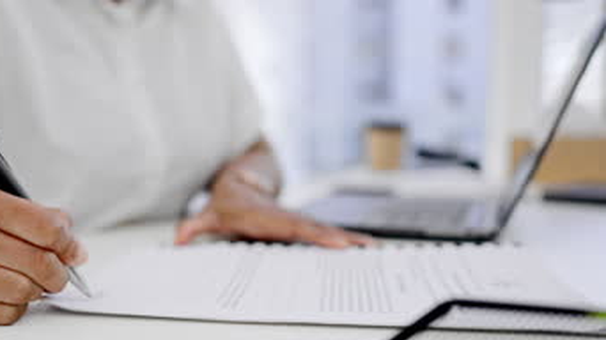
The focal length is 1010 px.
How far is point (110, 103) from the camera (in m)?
0.88
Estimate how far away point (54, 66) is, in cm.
84.9
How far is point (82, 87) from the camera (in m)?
0.86
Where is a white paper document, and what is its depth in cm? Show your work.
Location: (314, 280)
Edge pixels: (54, 296), (564, 285)
Size in pixels = sqrt((564 - 54)^2 + (296 - 285)^2) = 510 px
Physical size ≈ 29.5 cm
Depth = focal length * physical size / size in pixels = 1010 * 29.5 / 510 = 58.4 cm
